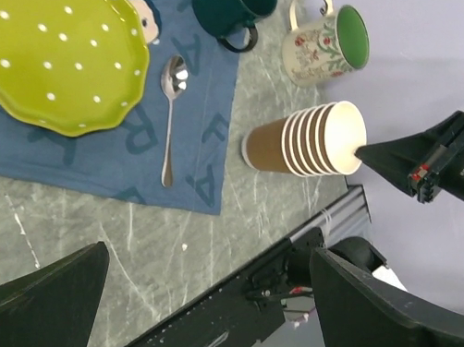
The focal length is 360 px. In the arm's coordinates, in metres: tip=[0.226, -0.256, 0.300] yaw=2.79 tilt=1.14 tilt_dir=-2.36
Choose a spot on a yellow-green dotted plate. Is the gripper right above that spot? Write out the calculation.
Yellow-green dotted plate: at (57, 53)
Spot straight below the gripper: (25, 244)
Gap right in the picture: about 0.015 m
Gap up in the picture: about 0.199 m
Picture right, in the arm's axes = (cos(yaw), sin(yaw)) = (cos(2.79), sin(2.79)) = (-0.939, 0.344)
Picture up, in the arm's axes = (-sin(yaw), cos(yaw)) = (-0.344, -0.939)
Move = gap right * picture right + gap up * picture up = 0.015 * (-0.939, 0.344) + 0.199 * (-0.344, -0.939) = (-0.083, -0.182) m
Goal = tip + move = (0.226, -0.256) + (-0.083, -0.182) = (0.143, -0.438) m
Distance to move = sqrt((-0.083)^2 + (-0.182)^2) = 0.200 m
Lined up (within 0.02 m)? 0.200 >= 0.02, so no
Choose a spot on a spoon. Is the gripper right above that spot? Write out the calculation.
Spoon: at (174, 76)
Spot straight below the gripper: (25, 244)
Gap right in the picture: about 0.154 m
Gap up in the picture: about 0.215 m
Picture right, in the arm's axes = (cos(yaw), sin(yaw)) = (cos(2.79), sin(2.79)) = (-0.939, 0.344)
Picture up, in the arm's axes = (-sin(yaw), cos(yaw)) = (-0.344, -0.939)
Move = gap right * picture right + gap up * picture up = 0.154 * (-0.939, 0.344) + 0.215 * (-0.344, -0.939) = (-0.219, -0.149) m
Goal = tip + move = (0.226, -0.256) + (-0.219, -0.149) = (0.007, -0.405) m
Distance to move = sqrt((-0.219)^2 + (-0.149)^2) = 0.265 m
Lined up (within 0.02 m)? 0.265 >= 0.02, so no
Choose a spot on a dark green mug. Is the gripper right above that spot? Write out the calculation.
Dark green mug: at (225, 9)
Spot straight below the gripper: (25, 244)
Gap right in the picture: about 0.203 m
Gap up in the picture: about 0.307 m
Picture right, in the arm's axes = (cos(yaw), sin(yaw)) = (cos(2.79), sin(2.79)) = (-0.939, 0.344)
Picture up, in the arm's axes = (-sin(yaw), cos(yaw)) = (-0.344, -0.939)
Move = gap right * picture right + gap up * picture up = 0.203 * (-0.939, 0.344) + 0.307 * (-0.344, -0.939) = (-0.296, -0.218) m
Goal = tip + move = (0.226, -0.256) + (-0.296, -0.218) = (-0.070, -0.474) m
Distance to move = sqrt((-0.296)^2 + (-0.218)^2) = 0.368 m
Lined up (within 0.02 m)? 0.368 >= 0.02, so no
